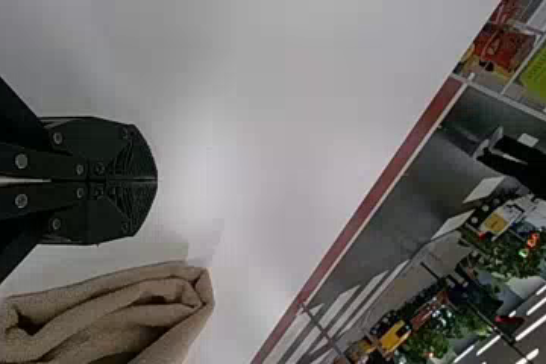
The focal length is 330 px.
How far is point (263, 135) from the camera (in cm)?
29.0
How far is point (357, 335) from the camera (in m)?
7.658
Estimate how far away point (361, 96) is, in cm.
34.2
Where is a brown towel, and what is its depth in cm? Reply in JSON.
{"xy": [129, 316], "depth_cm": 30.9}
